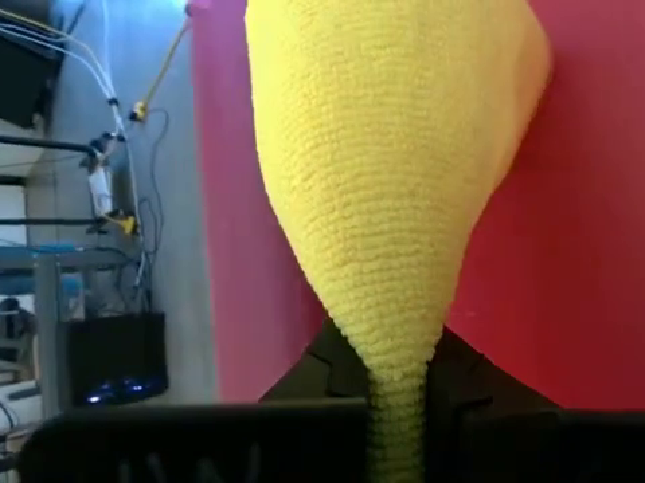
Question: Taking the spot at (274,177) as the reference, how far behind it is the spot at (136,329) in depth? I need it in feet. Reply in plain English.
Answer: Compared with the spot at (274,177), the spot at (136,329) is farther from the lens by 7.9 feet.

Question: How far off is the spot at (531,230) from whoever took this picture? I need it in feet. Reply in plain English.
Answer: The camera's distance to the spot at (531,230) comes out to 0.5 feet.

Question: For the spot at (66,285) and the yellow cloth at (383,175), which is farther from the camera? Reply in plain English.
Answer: Between the spot at (66,285) and the yellow cloth at (383,175), the one lying at greater depth is the spot at (66,285).

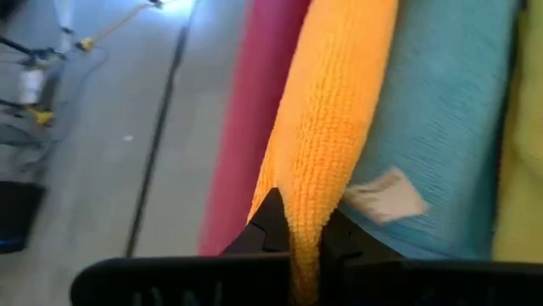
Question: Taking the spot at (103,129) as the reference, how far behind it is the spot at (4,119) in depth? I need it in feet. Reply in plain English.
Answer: Compared with the spot at (103,129), the spot at (4,119) is farther from the lens by 1.4 feet.

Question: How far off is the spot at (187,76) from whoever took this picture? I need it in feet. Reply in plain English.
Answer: The camera's distance to the spot at (187,76) comes out to 4.9 feet.

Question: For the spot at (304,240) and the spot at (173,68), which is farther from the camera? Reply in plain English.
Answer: Between the spot at (304,240) and the spot at (173,68), the one lying at greater depth is the spot at (173,68).

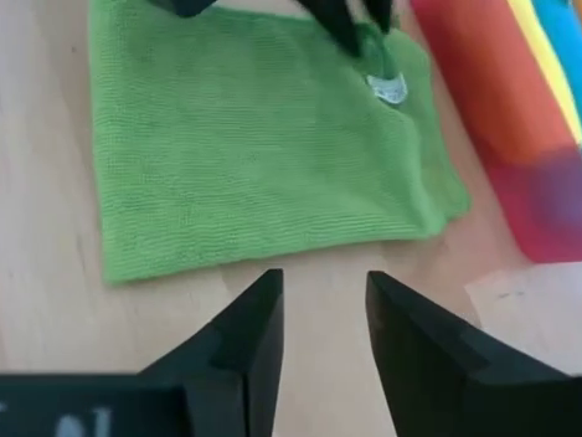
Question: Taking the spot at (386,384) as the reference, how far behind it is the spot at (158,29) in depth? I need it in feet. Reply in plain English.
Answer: Compared with the spot at (386,384), the spot at (158,29) is farther from the lens by 0.5 feet.

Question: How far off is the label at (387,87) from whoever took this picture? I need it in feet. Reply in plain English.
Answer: The camera's distance to the label at (387,87) comes out to 0.9 feet.

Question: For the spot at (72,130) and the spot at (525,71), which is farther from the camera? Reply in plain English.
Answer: Between the spot at (72,130) and the spot at (525,71), the one lying at greater depth is the spot at (525,71).

